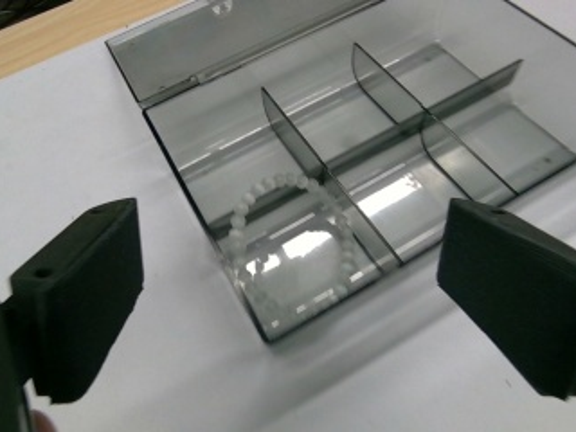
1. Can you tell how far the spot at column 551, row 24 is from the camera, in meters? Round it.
0.25
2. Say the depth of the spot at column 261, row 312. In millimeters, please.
168
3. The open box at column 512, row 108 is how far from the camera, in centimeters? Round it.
22
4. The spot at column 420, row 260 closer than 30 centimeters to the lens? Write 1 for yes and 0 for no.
1
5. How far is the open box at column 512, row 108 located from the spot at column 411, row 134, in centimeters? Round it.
6
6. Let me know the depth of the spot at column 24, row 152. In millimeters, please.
228
